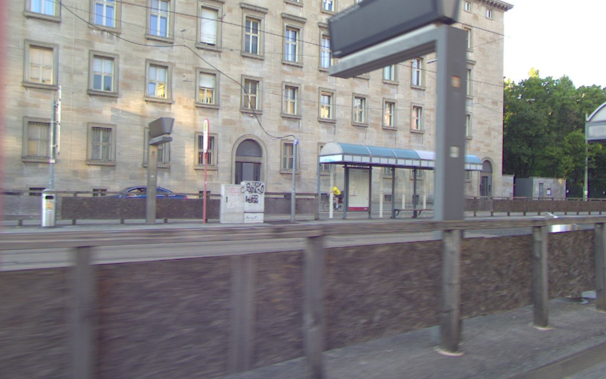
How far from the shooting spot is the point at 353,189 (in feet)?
62.1

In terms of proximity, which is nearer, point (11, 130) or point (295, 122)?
point (11, 130)

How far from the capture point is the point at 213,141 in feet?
97.1

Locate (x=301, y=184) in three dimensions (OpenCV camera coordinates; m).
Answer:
(-0.16, -0.39, 33.67)

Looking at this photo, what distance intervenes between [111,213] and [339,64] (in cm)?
1093

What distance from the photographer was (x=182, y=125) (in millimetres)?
28435

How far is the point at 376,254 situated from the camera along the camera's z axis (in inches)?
393

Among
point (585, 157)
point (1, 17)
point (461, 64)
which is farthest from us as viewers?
point (585, 157)

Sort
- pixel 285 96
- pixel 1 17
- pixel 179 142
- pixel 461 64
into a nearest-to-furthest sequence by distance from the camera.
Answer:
pixel 1 17, pixel 461 64, pixel 179 142, pixel 285 96

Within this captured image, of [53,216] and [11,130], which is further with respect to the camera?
[11,130]

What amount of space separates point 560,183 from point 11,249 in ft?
190

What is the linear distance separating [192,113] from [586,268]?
2646cm

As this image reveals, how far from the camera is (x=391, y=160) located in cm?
1805

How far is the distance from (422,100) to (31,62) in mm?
31486

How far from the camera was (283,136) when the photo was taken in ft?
107

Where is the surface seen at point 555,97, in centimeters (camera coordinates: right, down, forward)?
(3075, -1080, 5509)

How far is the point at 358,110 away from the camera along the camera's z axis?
37240 millimetres

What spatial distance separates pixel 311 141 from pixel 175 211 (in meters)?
20.5

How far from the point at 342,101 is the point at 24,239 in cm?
2903

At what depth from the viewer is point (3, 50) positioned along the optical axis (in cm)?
205

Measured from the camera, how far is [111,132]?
85.2 feet

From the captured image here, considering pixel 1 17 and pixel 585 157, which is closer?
pixel 1 17

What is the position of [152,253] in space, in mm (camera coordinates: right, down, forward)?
(-3198, 1304, 9063)
